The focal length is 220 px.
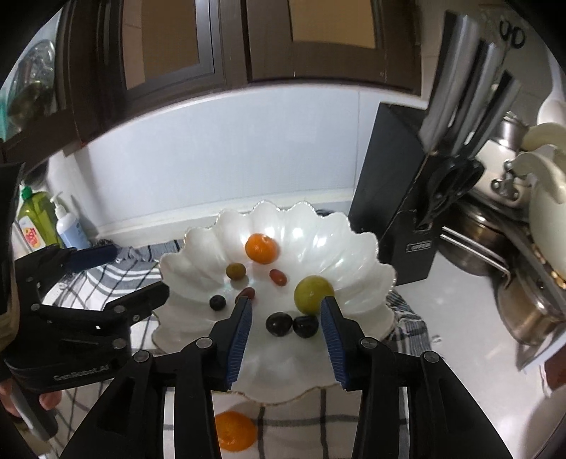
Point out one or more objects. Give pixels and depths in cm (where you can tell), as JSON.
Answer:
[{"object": "white scalloped bowl", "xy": [283, 374], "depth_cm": 19.2}, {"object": "small orange fruit", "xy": [261, 248], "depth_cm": 31.3}, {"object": "blueberry", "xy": [217, 303], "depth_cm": 26.5}, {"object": "larger orange", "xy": [235, 436]}, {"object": "green fruit", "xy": [313, 290], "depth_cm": 23.8}, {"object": "black knife block", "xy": [400, 198], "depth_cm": 20.9}]

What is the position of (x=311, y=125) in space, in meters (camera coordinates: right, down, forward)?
(0.041, -0.192, 0.316)

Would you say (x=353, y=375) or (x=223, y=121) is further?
(x=223, y=121)

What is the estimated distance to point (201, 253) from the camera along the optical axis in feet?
1.013

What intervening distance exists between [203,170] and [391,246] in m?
0.318

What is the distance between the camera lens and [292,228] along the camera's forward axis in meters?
0.340

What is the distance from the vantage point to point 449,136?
140 millimetres

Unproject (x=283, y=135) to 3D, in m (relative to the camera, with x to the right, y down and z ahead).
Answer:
(-0.004, -0.174, 0.324)

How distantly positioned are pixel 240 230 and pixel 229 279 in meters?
0.080

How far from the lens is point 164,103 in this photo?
1.059 feet

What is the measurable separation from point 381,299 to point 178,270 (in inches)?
10.14

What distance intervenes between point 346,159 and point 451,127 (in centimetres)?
23.6

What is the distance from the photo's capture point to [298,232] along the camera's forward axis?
0.337 metres

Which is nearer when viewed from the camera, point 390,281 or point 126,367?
point 126,367

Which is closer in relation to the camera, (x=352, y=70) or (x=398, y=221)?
(x=398, y=221)

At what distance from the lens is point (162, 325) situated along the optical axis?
0.636ft

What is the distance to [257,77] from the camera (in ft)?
0.994

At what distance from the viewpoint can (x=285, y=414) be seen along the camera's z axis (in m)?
0.170
